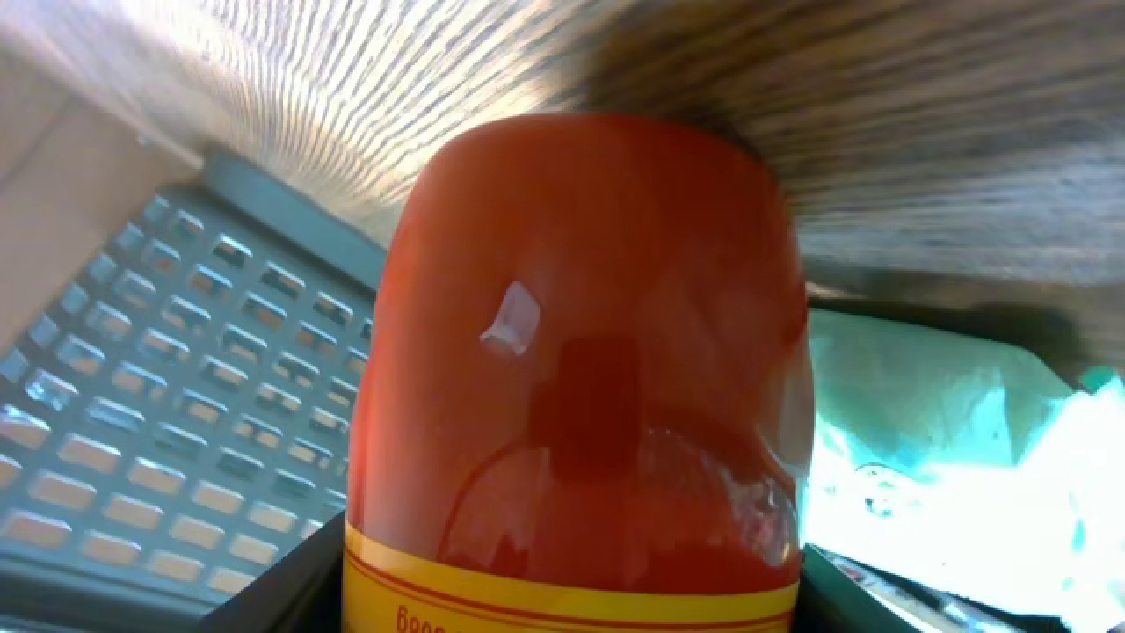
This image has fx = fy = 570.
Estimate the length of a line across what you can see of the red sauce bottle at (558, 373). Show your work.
True size: about 5.6 cm
Opposite edges: (368, 373), (809, 373)
Size in the image = 809 - 368 = 441 px
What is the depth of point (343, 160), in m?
0.214
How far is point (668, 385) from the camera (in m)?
0.061
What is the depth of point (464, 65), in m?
0.098
